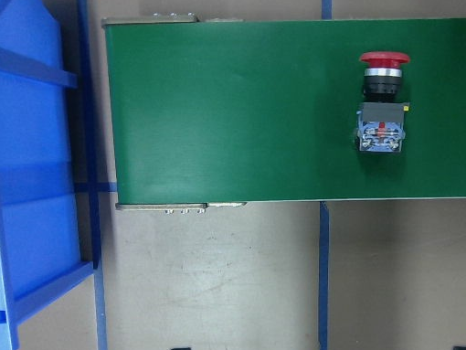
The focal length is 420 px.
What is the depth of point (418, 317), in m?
0.46
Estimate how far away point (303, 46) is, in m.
0.35
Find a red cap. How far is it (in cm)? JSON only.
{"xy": [378, 59], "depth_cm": 34.4}
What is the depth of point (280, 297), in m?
0.45
